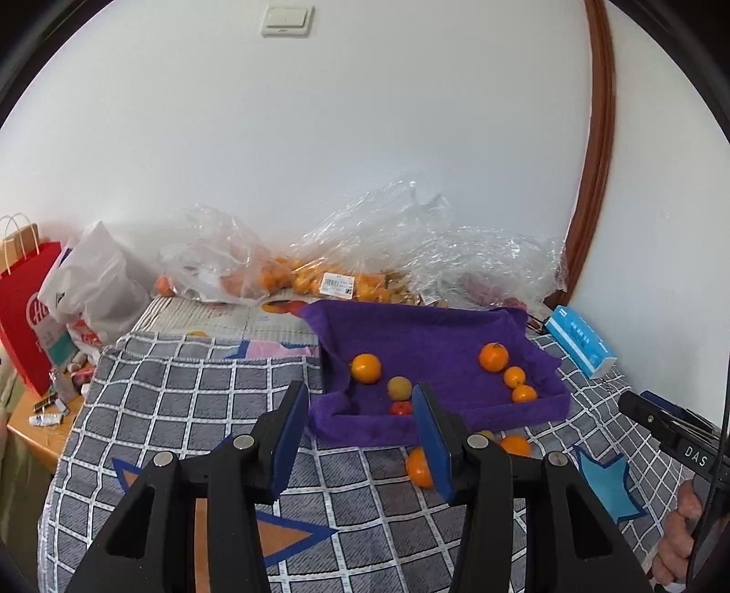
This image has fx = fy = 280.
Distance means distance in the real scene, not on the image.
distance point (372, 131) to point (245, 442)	20.2 inches.
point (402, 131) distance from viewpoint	16.9 inches.
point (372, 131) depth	16.7 inches.
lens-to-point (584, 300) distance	23.4 inches.
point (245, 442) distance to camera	2.9 inches.
